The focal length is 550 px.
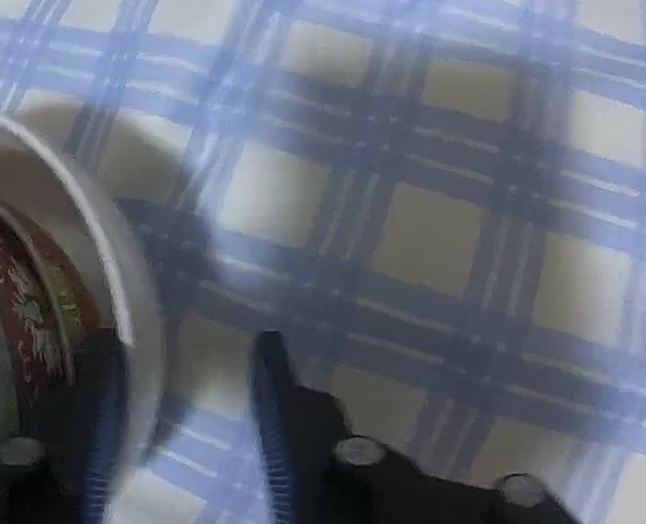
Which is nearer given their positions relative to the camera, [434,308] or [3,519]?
[3,519]

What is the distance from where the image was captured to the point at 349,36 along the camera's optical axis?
0.18m

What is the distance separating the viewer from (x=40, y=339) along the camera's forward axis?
105 mm

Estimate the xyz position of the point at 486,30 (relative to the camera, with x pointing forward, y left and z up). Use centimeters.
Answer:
(17.4, -6.0, 7.6)

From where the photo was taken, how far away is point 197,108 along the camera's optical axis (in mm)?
173

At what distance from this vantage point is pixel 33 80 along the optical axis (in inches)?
7.15

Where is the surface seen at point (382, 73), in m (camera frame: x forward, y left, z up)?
(0.174, -0.021, 0.061)

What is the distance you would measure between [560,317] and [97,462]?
0.424 ft

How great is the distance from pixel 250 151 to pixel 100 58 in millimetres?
70

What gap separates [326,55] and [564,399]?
132mm

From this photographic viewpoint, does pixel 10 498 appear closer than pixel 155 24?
Yes

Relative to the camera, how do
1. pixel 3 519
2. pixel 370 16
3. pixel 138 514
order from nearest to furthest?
1. pixel 3 519
2. pixel 138 514
3. pixel 370 16

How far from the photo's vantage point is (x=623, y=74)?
0.540 feet

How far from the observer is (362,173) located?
0.17 meters

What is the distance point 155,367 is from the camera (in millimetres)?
128

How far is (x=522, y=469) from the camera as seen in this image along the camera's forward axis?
0.15m

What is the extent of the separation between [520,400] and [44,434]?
0.13m

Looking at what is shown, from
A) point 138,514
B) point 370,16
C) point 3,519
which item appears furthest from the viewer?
point 370,16

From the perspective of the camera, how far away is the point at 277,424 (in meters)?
0.09

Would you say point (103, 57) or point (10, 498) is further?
point (103, 57)

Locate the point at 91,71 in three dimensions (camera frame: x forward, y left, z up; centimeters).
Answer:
(17.9, 8.2, 7.0)

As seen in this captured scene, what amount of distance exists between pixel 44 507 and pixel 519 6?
19.8 centimetres

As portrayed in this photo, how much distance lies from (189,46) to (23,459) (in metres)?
0.15
